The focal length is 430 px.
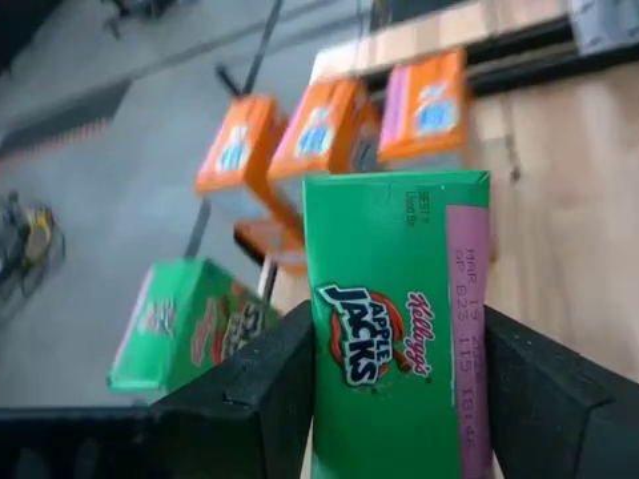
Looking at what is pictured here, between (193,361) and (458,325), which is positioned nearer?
(458,325)

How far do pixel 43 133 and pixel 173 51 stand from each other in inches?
48.87

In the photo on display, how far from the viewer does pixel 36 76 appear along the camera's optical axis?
4.410 m

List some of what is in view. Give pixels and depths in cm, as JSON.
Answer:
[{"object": "green box", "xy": [400, 319], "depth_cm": 8.3}]

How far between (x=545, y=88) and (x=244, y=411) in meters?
0.448

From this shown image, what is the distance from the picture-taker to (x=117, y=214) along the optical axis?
2.405 metres

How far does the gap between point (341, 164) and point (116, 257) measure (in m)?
2.194

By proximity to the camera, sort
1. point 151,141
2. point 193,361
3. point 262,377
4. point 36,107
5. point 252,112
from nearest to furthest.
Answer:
1. point 262,377
2. point 193,361
3. point 252,112
4. point 151,141
5. point 36,107

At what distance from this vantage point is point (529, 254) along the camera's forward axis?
1.067 ft

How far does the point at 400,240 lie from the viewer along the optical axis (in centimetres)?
8.3

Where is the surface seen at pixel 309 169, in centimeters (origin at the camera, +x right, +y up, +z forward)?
(-0.5, 3.9, 24.3)

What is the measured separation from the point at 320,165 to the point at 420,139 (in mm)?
57

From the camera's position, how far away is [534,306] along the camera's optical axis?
0.994 feet

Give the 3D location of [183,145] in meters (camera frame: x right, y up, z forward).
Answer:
(-0.759, 0.525, 2.482)

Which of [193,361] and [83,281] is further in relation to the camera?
[83,281]

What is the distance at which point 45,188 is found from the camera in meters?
2.995

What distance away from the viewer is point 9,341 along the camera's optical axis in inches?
87.49

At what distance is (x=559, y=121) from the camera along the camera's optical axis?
1.234 feet
